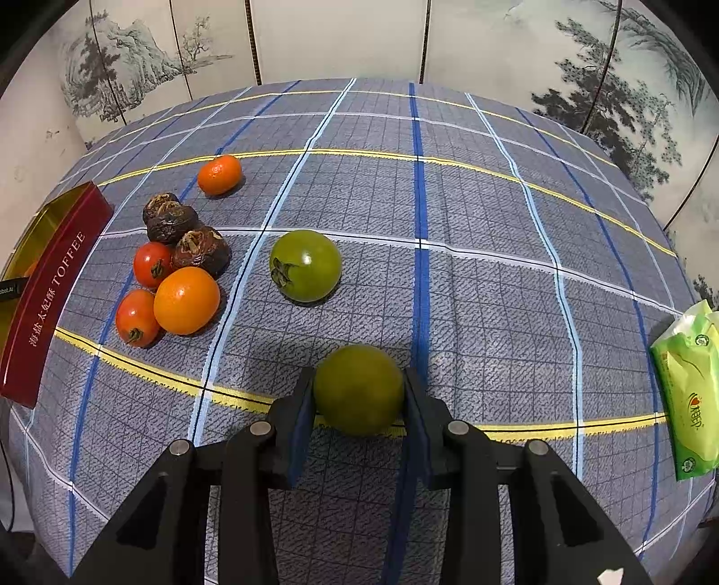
Which is farther from the spot the photo was taken from, the plaid cloth or the green fruit? Tell me briefly.
Farther: the plaid cloth
How wide is the green tomato located at (306, 266), so I know how far to open the claw? No need to be exact. Tell me briefly.
Looks like 35 mm.
Range to the green tomato located at (306, 266)? No need to be exact. Tell me briefly.
Approximately 124 mm.
So how far away from us is the orange tomato located at (187, 300) in this picture? No need to be exact. Tell me briefly.
Roughly 118 mm.
